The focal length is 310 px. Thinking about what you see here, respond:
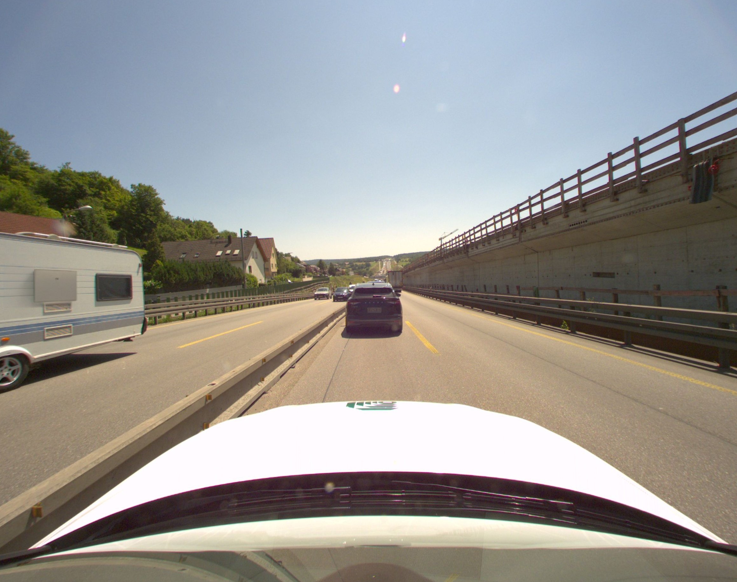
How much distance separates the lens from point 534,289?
15616mm

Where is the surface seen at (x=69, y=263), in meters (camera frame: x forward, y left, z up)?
(5.74, 5.57, 0.50)

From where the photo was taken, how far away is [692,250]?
9.47 metres

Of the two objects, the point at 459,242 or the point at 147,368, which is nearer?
the point at 147,368

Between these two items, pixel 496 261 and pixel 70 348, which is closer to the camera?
pixel 70 348

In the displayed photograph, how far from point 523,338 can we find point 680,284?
20.3ft

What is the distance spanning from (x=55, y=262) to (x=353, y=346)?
5.95 m

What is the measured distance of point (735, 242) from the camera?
27.4 feet

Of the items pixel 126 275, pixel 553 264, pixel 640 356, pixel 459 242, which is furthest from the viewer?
pixel 459 242

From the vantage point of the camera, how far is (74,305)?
586cm

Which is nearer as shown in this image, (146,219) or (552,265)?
(552,265)

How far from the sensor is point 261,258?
6353cm

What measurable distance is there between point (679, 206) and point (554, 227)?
5734 millimetres

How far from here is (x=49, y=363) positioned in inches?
211

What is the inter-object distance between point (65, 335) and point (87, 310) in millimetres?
625

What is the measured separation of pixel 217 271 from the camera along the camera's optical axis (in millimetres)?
36397

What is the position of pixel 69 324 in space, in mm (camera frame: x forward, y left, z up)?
(5745, 5548, -605)

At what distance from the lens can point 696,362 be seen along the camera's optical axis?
5.62m

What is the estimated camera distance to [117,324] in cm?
683

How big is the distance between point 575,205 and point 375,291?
33.1 feet

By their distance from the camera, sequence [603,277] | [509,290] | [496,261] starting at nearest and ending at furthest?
1. [603,277]
2. [509,290]
3. [496,261]

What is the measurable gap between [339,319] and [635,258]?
11.7 meters

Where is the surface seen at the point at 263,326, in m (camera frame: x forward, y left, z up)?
(12.41, 4.20, -1.38)
